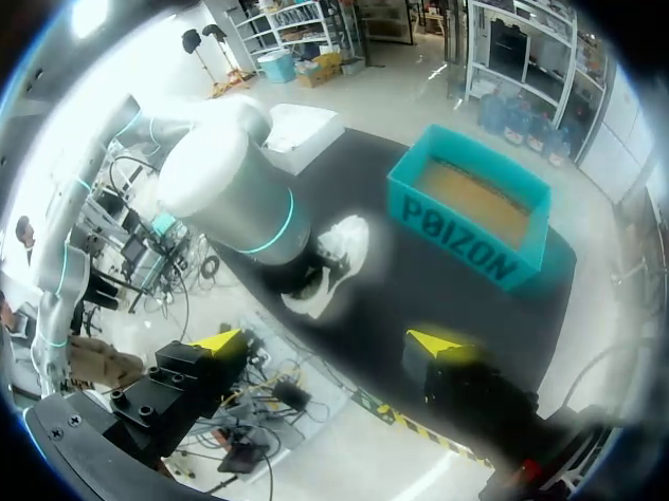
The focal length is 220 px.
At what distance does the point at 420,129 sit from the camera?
5.963ft

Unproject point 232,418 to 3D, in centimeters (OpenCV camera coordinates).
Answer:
(-50.2, 83.7, 79.5)

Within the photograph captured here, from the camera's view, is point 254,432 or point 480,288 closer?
point 480,288

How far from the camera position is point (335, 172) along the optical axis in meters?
0.721

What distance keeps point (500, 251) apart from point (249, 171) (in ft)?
1.538

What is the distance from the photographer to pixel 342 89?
2438mm

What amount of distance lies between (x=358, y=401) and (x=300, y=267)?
1060 millimetres

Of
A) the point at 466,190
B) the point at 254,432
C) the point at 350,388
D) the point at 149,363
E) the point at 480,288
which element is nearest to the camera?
the point at 480,288

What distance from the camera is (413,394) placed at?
0.409m

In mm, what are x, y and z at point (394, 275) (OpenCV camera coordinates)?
(148, 61, 539)

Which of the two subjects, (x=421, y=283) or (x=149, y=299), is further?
(x=149, y=299)

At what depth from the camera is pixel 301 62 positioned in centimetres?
235.8

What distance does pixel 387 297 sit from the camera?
518mm

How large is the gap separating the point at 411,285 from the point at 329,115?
0.661 m

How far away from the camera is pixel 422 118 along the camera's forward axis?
1.879 meters

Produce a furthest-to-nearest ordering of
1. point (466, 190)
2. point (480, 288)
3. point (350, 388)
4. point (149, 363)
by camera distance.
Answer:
1. point (149, 363)
2. point (350, 388)
3. point (466, 190)
4. point (480, 288)

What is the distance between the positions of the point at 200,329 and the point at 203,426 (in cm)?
93.0

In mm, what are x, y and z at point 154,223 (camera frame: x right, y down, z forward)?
(-1996, -310, 1877)

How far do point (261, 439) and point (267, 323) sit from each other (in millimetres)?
681

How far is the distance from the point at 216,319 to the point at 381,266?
1.386 m

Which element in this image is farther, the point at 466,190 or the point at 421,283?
the point at 466,190

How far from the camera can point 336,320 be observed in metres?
0.522

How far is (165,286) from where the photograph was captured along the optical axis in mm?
1633
